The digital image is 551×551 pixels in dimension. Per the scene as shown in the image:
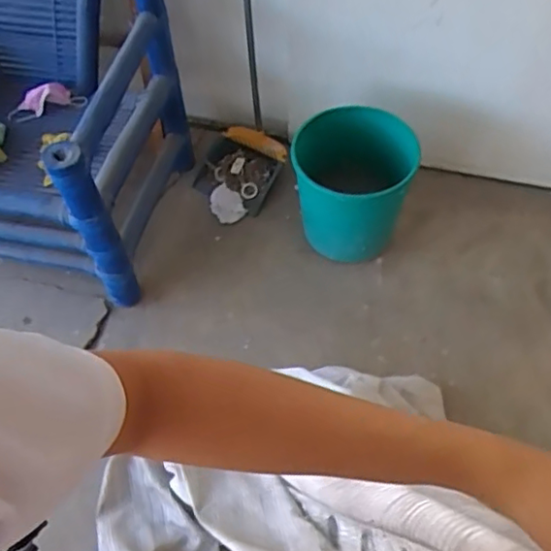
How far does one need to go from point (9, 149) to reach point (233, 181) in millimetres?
697

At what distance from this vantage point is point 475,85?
5.792 ft

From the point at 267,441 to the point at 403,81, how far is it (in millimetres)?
1655

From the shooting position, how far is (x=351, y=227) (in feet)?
5.344

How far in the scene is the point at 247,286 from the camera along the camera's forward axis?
1.792 m

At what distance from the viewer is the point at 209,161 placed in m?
2.030

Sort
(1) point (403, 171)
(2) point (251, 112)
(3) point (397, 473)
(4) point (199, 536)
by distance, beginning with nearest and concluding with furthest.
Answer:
(3) point (397, 473), (4) point (199, 536), (1) point (403, 171), (2) point (251, 112)

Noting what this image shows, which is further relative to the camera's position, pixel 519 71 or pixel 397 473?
pixel 519 71

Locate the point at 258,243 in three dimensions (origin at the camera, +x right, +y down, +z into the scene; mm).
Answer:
(-51, -102, 1853)

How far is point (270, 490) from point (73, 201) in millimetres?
794

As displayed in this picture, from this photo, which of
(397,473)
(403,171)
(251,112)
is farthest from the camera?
(251,112)

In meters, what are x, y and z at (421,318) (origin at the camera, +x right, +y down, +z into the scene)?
(0.424, 0.124, 1.735)

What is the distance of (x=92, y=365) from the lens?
35.1cm

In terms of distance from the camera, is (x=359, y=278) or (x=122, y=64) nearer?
(x=122, y=64)

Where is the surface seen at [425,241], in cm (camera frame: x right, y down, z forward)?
(46.9, -10.8, 186.1)

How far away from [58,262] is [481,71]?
1.347 metres

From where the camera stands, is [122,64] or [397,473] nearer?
[397,473]

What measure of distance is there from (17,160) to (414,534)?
141.3 cm

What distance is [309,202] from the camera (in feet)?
5.424

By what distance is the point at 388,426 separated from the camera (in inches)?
13.68

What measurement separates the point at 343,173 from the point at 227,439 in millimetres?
1239

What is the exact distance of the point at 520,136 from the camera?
5.967ft

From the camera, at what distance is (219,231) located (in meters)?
1.950
